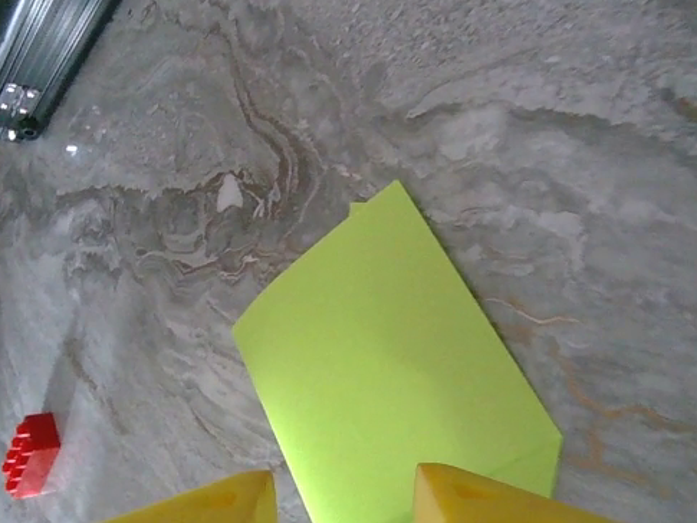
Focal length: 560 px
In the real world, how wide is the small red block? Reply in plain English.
Something like 0.036 meters.
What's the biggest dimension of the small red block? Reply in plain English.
It comes to about 0.071 meters.
